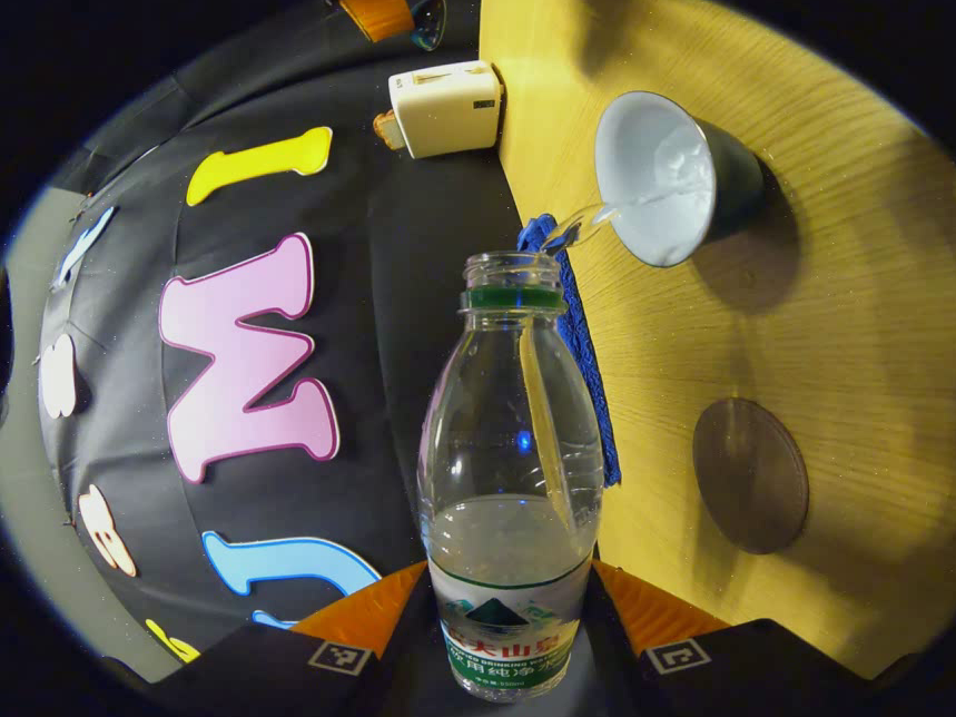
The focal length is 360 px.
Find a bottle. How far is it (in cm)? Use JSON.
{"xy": [511, 443], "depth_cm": 9.4}
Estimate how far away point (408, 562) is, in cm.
41.4
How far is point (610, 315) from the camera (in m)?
0.279
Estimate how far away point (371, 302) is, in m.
0.415
